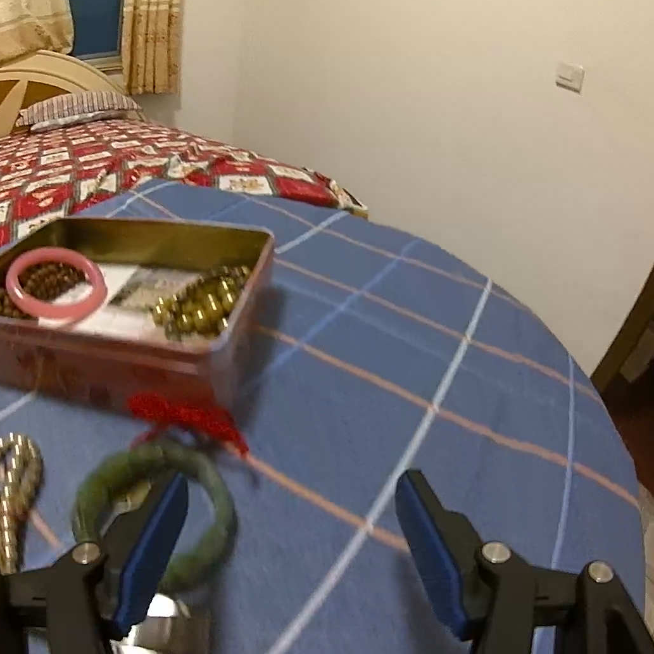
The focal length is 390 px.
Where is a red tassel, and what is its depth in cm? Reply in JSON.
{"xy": [153, 409], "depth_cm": 16.6}
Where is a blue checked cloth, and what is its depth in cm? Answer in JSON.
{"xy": [389, 358], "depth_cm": 24.8}
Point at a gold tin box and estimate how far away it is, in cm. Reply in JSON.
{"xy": [26, 354], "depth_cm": 17.5}
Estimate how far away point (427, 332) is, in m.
0.275
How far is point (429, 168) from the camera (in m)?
1.257
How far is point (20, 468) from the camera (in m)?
0.149
